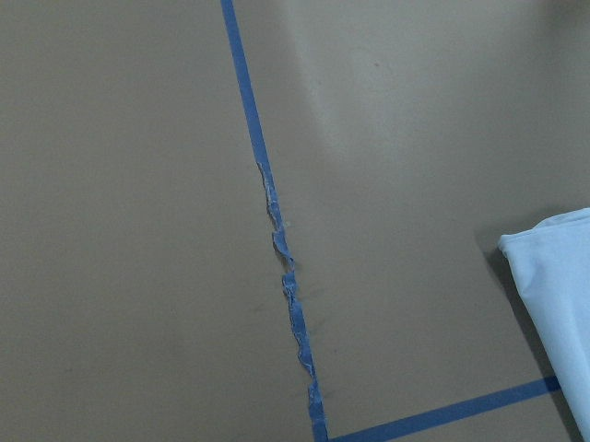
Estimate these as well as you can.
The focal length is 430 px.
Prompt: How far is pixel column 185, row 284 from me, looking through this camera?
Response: 28.9 cm

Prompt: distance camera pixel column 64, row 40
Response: 34.1 cm

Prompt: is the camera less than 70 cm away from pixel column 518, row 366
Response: Yes

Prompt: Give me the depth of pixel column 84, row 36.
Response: 34.5 cm

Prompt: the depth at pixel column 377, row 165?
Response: 34.7 cm

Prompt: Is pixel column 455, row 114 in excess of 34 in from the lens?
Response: No

